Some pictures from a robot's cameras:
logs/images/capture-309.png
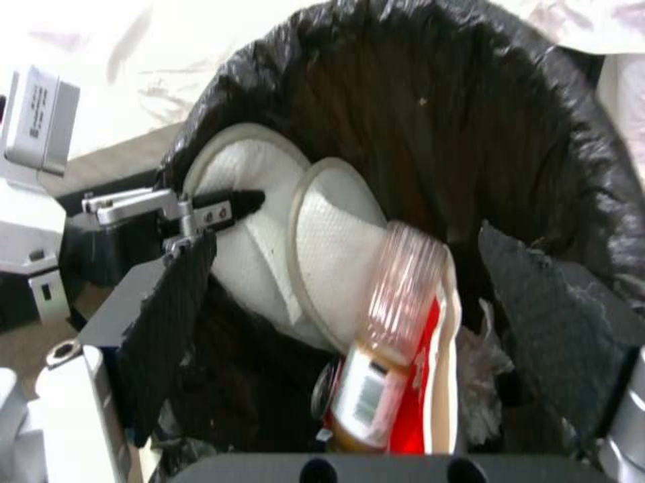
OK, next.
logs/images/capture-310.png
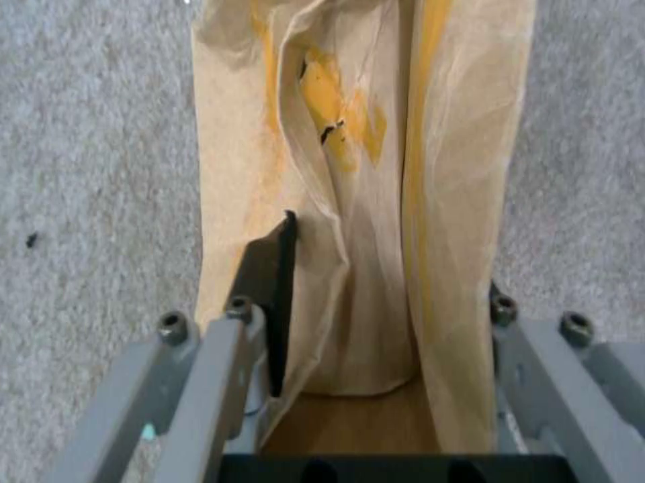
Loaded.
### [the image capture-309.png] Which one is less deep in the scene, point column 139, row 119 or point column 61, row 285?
point column 61, row 285

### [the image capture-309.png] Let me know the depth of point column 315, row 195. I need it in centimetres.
25.0 cm

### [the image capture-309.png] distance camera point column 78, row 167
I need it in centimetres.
43.3 cm

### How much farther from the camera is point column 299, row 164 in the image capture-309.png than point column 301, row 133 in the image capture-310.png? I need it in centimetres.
12.6 cm

